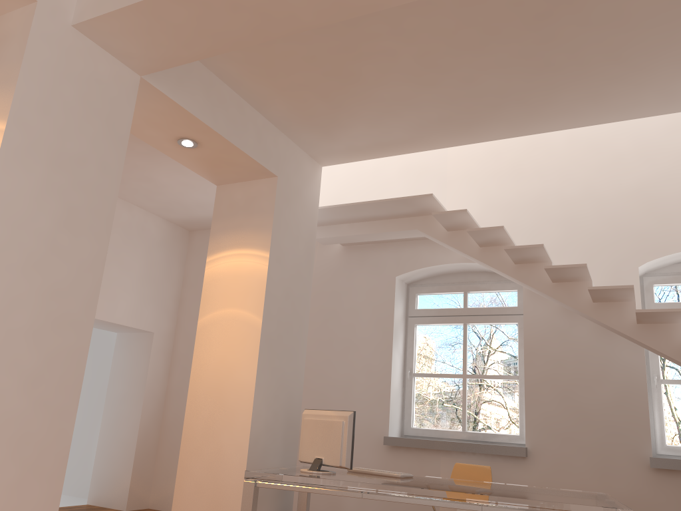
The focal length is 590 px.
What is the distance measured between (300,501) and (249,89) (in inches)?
125

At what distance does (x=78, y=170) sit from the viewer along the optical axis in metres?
3.10

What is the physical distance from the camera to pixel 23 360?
2761 mm

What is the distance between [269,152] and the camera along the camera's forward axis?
4.76 metres

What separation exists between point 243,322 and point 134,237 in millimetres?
2943

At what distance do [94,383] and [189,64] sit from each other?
5.33 meters

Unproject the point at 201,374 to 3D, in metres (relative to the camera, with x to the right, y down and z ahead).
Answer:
(-1.09, 0.94, 4.63)

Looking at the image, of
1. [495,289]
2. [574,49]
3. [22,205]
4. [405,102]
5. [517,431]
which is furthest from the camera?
[517,431]

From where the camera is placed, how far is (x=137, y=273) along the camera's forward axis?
6920 mm

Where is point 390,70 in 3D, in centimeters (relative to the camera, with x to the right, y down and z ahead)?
(34, -125, 399)

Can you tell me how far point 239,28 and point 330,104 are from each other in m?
1.49

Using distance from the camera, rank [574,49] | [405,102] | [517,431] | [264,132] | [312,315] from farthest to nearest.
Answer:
[517,431]
[312,315]
[264,132]
[405,102]
[574,49]

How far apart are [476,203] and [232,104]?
2.84 meters

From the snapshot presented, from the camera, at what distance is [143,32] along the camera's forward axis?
10.3 feet

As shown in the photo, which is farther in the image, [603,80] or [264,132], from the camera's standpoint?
[264,132]

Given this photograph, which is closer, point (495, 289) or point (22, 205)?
point (22, 205)

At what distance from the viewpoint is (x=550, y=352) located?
533 centimetres

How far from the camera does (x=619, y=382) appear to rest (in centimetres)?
501

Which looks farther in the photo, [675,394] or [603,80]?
[675,394]

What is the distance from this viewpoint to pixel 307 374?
6.38 meters

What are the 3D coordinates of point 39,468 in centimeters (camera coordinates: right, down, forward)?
(-143, 101, 280)

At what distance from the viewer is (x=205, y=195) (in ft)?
21.2

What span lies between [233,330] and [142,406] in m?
2.93
